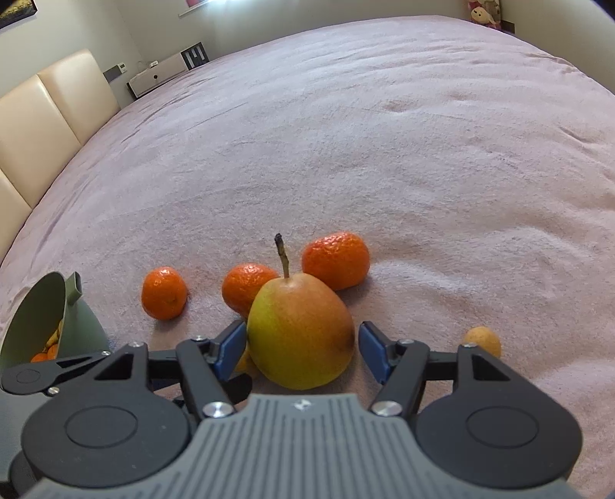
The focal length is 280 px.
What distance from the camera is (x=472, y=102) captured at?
31.5 centimetres

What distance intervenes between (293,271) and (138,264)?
200mm

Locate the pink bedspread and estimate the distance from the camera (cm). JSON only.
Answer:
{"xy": [346, 134], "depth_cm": 33.1}

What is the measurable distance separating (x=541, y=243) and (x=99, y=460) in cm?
26.7

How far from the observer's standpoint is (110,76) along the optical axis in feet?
4.346

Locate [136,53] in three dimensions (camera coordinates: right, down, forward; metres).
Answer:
(-1.292, -1.595, 1.525)

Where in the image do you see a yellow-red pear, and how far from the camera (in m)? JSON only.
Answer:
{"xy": [300, 334], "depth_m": 0.123}

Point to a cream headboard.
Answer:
(46, 123)

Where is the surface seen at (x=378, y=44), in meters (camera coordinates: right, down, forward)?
(0.206, -0.585, 0.608)

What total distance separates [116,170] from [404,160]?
631 mm

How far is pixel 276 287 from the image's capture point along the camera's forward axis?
5.31 inches

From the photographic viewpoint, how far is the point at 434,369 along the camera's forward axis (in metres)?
0.086

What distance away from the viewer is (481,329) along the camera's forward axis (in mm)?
141

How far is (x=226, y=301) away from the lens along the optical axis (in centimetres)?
20.4

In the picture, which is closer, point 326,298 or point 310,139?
point 326,298

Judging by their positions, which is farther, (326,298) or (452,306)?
(452,306)

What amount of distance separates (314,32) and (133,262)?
1198 millimetres

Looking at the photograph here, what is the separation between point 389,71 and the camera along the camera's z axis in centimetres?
44.5

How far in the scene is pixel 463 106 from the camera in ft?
1.025

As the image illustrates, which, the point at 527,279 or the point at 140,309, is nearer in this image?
the point at 527,279
